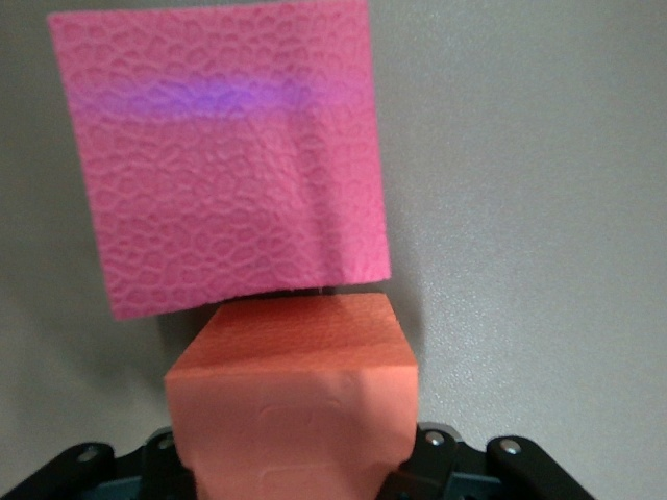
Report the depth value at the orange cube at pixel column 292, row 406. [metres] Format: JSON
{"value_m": 0.092}

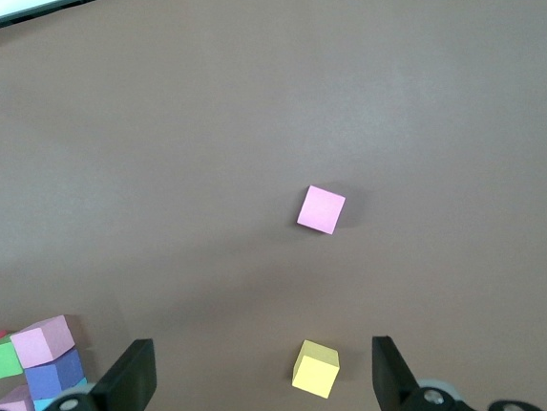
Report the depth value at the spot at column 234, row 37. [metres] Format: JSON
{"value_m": 0.625}

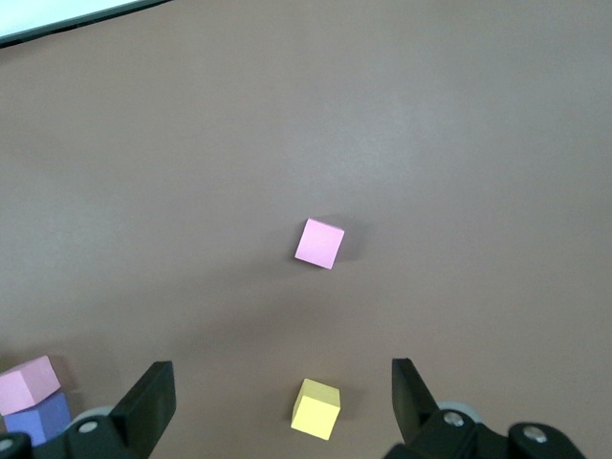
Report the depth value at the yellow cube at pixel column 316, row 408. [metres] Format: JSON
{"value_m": 0.584}

